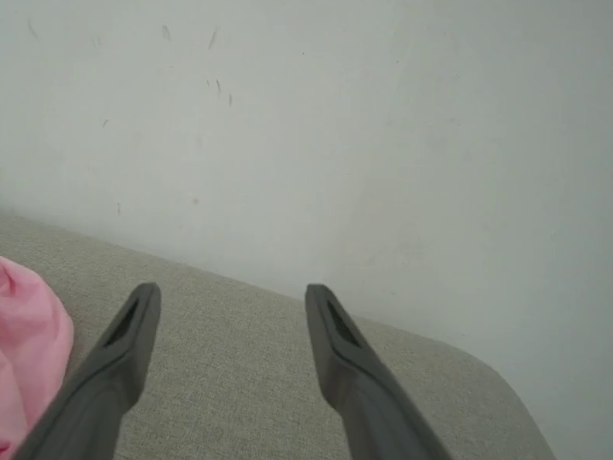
What distance is the surface at (214,458) from the camera at? No need to be exact. Say it as you would aloud.

Nine inches

camera to the surface at (495,169) distance pls
No need to be exact. Say it as you would aloud.

Twenty inches

From the viewpoint of this shot, is the surface at (20,30) under 10 inches away? Write 1 for yes and 0 for no.

0

Estimate, in the real 3D scene, the distance from the surface at (20,30) to the surface at (434,146). No need to be exact. Say it as you would aloud.

Twenty-two inches

How much distance separates the camera from the surface at (434,146)? No need to be exact. Say it as you would aloud.

Twenty inches

